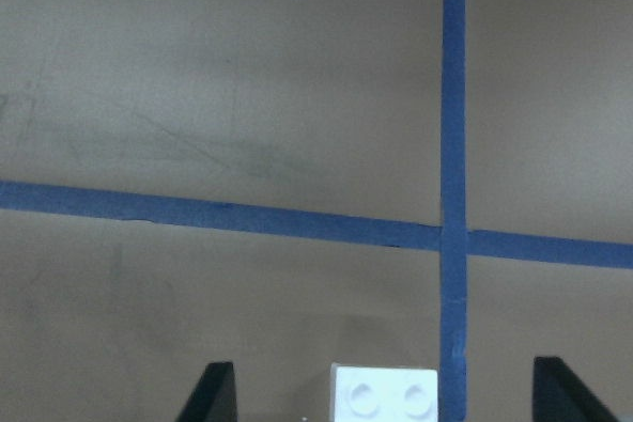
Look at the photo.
> fingertips to the white block under 0.03 meters? Write 1 for yes and 0 for no.
1
